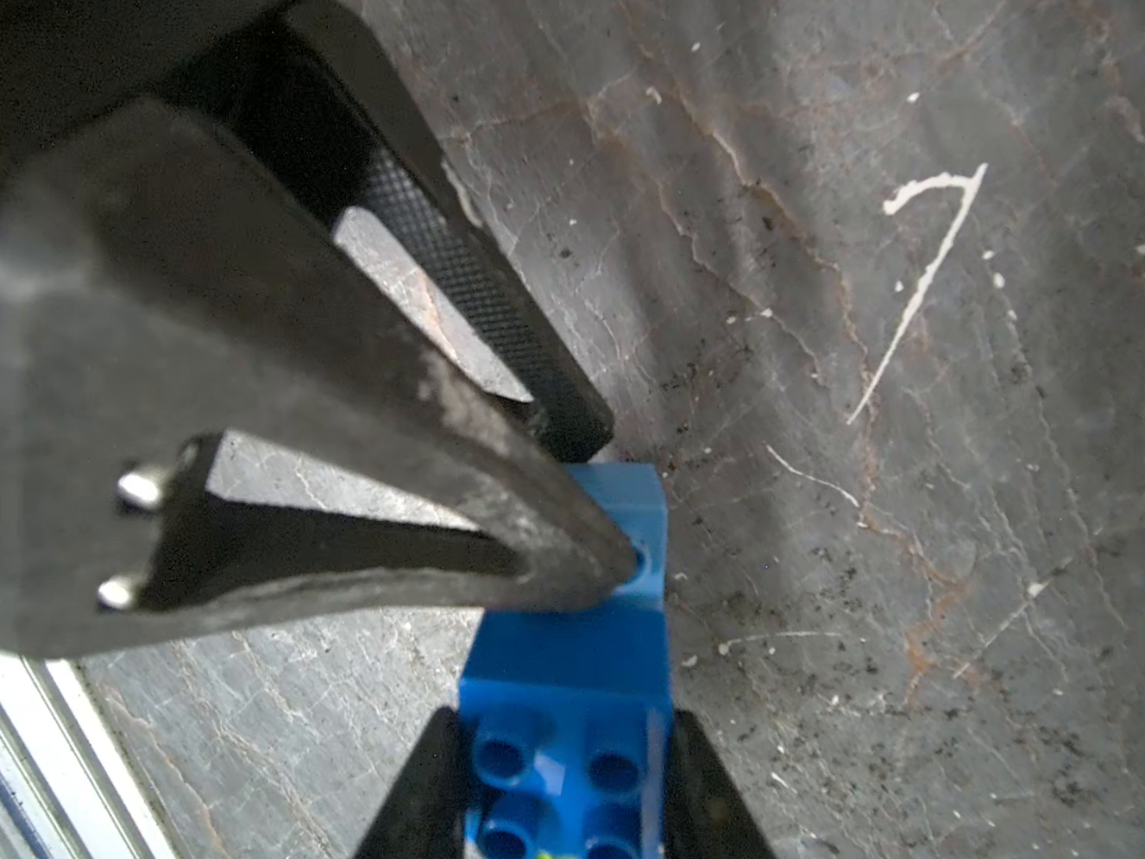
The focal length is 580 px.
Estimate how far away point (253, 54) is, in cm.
7.0
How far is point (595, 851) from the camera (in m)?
0.087
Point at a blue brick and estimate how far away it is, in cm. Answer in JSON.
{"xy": [566, 685], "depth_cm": 8.5}
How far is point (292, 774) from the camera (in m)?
0.227
